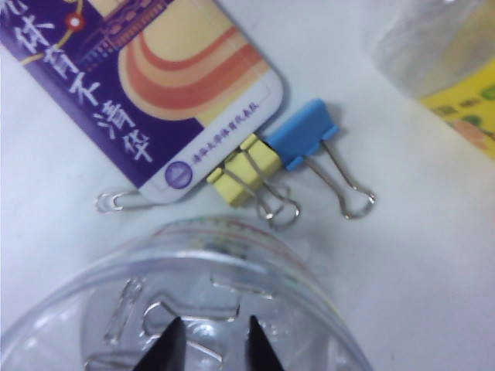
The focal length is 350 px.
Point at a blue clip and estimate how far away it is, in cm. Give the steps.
Pixel: (298, 139)
Edge pixels: (279, 155), (328, 113)
Apparent size = sqrt((328 - 279)**2 + (155 - 113)**2) = 65 px
Real size ~ 2.5 cm
Distance = focal length * real size / apparent size = 350 * 2.5 / 65 = 13.5 cm
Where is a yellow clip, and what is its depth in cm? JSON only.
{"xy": [230, 189], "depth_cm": 13.4}
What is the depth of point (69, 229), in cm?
13.8
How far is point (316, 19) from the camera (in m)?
0.14
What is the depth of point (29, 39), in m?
0.13
